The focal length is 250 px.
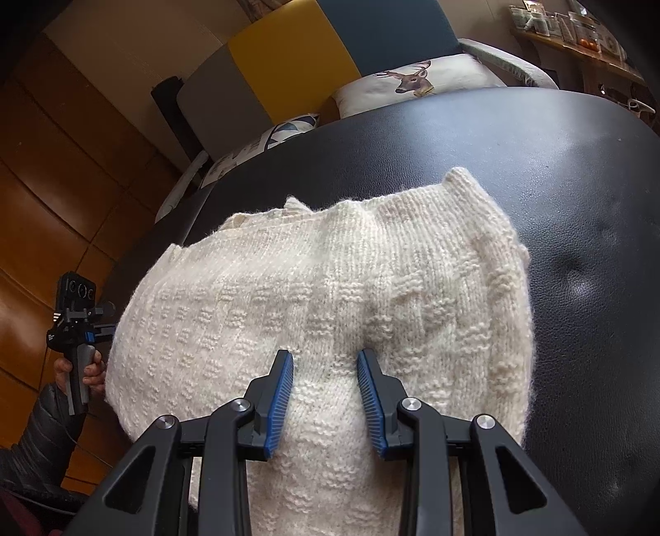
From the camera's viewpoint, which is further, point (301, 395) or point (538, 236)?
point (538, 236)

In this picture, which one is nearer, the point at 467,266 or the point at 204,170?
the point at 467,266

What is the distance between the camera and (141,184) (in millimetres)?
1112

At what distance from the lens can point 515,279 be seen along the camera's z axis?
8.3 cm

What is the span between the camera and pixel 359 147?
0.923 feet

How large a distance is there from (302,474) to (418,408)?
53 mm

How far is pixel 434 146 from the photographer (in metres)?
0.22

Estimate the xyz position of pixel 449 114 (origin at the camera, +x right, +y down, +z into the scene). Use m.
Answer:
(0.159, -0.222, 0.239)

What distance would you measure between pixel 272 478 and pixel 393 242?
0.419ft

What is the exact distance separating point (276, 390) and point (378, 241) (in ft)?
0.30

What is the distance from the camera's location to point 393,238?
0.13 meters

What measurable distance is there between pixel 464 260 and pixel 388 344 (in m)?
0.05

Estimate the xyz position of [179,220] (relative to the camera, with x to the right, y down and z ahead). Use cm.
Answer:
(-33.5, -15.6, 50.2)

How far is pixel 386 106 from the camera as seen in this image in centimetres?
31.8

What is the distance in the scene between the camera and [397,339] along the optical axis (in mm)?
103

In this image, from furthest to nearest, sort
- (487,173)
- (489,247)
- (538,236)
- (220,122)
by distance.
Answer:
(220,122) → (487,173) → (538,236) → (489,247)

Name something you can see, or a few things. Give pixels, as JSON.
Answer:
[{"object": "black leather seat", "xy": [578, 205]}]

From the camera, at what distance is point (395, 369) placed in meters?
0.10
